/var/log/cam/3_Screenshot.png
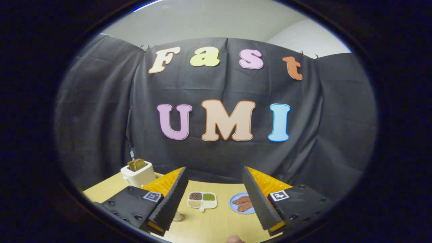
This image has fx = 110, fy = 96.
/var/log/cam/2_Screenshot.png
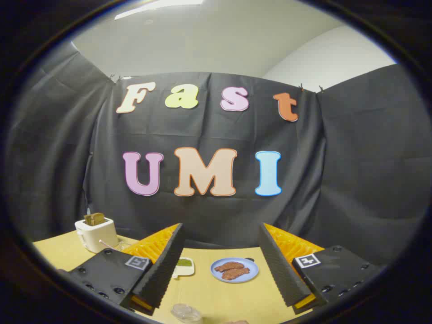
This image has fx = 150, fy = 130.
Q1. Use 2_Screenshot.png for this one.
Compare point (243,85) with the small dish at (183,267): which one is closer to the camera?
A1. The small dish at (183,267).

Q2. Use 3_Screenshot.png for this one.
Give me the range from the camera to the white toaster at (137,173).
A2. Its depth is about 42.0 cm.

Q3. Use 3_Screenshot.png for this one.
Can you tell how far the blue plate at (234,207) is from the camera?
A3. Its depth is about 38.7 cm.

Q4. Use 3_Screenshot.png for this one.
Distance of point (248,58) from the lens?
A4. Roughly 66.2 cm from the viewpoint.

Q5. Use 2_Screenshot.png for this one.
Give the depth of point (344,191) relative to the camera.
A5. I'd estimate 55.7 cm.

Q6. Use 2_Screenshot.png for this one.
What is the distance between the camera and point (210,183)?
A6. Point (210,183) sits about 79.8 cm away.

